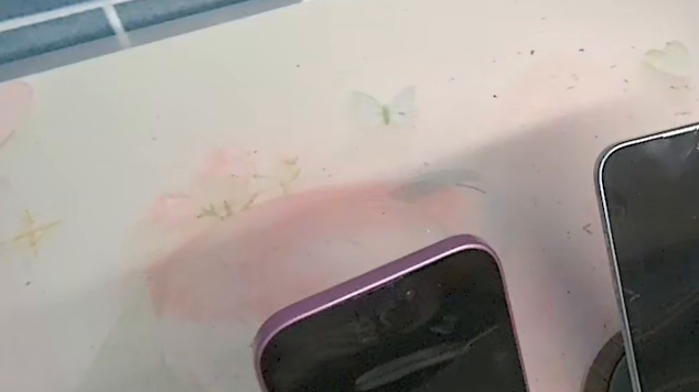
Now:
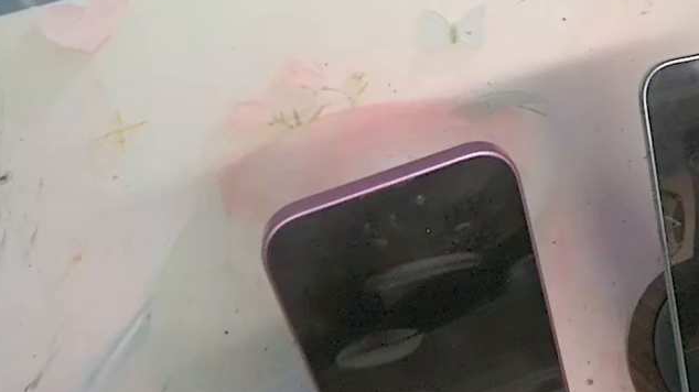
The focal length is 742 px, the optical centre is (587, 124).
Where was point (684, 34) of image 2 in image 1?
[610, 107]
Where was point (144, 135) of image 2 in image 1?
[58, 237]
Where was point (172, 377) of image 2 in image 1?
out of view
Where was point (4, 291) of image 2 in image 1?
out of view
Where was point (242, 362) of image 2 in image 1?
out of view
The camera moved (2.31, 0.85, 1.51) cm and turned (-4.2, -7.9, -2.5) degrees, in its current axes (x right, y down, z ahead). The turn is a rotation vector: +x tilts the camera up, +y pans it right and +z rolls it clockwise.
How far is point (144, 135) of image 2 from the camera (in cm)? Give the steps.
Match in image 1: (58, 237)
Lens distortion: small, but non-square pixels can throw off triangulation
Estimated depth ≈ 41.1 cm
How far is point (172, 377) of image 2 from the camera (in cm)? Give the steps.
Match in image 1: out of view, so can't triangulate
Estimated depth ≈ 34.0 cm
